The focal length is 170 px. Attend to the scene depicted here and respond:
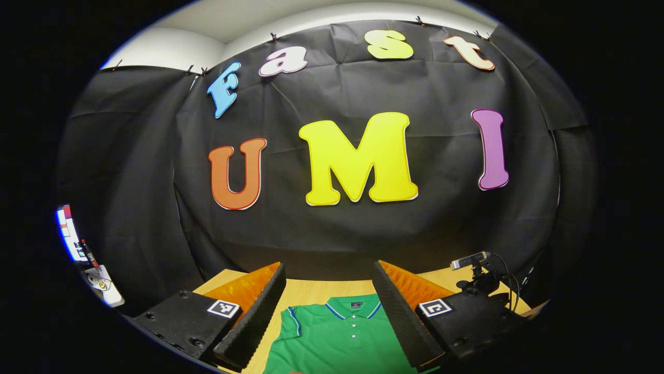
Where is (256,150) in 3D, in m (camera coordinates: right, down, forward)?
(-0.274, -0.162, 0.550)

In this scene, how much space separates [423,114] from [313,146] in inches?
15.68

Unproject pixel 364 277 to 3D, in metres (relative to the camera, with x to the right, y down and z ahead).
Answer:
(0.122, 0.357, 0.513)

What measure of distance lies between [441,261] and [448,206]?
9.69 inches

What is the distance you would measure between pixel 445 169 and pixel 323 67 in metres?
0.623

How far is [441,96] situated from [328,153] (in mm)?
506

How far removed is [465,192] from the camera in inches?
16.76

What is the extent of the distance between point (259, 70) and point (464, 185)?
3.186ft

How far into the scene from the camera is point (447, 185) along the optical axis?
17.81 inches

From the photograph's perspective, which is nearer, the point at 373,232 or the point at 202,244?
the point at 373,232

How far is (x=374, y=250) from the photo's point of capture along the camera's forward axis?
496 millimetres

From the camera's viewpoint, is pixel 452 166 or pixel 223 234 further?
pixel 223 234

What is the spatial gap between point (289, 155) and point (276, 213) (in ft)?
0.748

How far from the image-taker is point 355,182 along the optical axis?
494 millimetres

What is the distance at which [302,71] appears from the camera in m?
0.502

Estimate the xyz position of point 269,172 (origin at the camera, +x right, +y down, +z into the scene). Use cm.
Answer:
(-21.2, -6.7, 54.2)

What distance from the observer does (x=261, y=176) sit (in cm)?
54.5

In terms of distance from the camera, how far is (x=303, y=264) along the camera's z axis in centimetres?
52.6

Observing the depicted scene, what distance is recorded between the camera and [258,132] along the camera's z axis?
1.822 feet

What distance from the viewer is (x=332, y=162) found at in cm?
50.2
